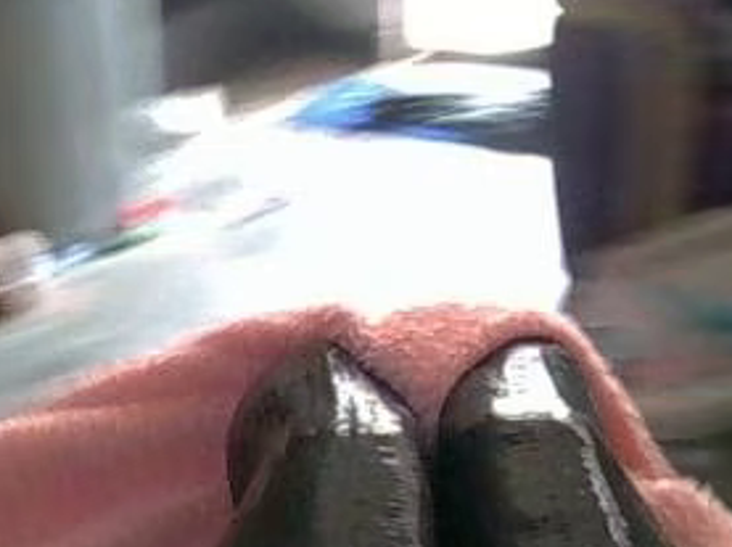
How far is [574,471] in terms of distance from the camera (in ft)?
0.224

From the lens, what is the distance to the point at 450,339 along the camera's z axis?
90 millimetres

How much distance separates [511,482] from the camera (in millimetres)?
68

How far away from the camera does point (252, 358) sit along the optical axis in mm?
107

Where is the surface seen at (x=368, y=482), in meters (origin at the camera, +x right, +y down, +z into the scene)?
(0.000, 0.013, 0.067)

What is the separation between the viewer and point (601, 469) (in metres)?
0.069

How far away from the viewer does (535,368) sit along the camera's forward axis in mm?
83

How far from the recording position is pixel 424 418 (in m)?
0.082

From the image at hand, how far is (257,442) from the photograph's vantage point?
7.9cm

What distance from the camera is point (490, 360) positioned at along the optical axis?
86 mm
